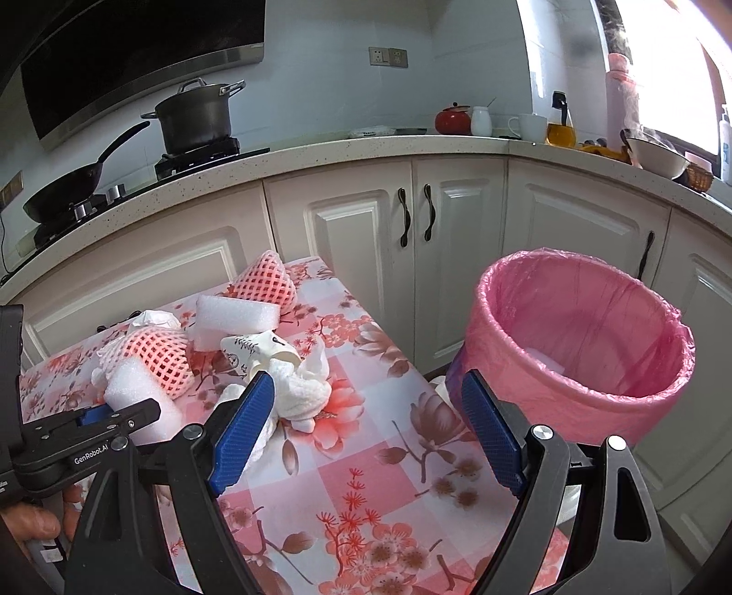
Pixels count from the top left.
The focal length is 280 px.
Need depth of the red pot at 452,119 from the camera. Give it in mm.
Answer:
Approx. 806 mm
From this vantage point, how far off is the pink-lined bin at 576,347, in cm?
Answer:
Approx. 30.6 cm
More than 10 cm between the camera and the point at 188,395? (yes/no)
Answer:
Yes
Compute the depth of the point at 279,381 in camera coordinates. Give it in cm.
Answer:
Approx. 19.9 cm
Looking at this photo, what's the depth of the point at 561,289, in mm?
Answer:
Approx. 297 mm
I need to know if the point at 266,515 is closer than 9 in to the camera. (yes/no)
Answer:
Yes
